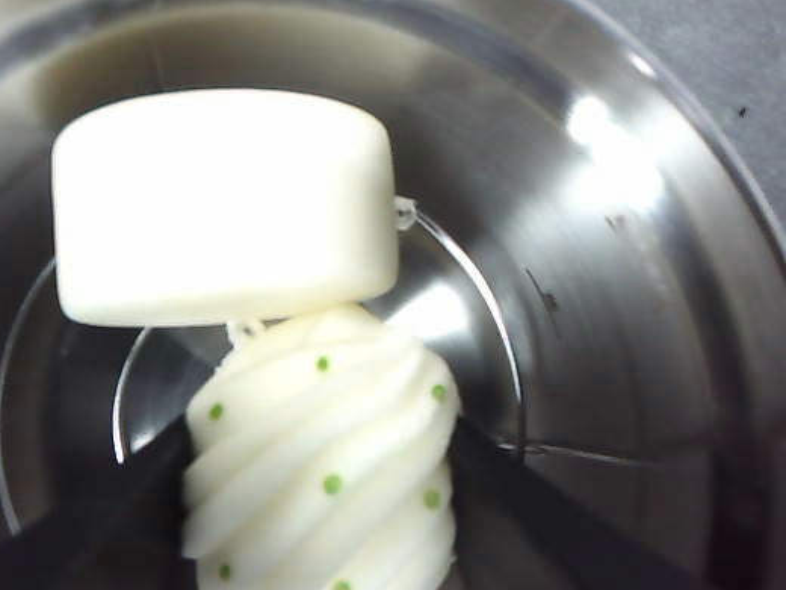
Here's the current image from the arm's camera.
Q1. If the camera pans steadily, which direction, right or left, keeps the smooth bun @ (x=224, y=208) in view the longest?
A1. left

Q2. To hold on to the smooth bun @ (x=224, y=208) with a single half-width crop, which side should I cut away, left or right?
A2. right

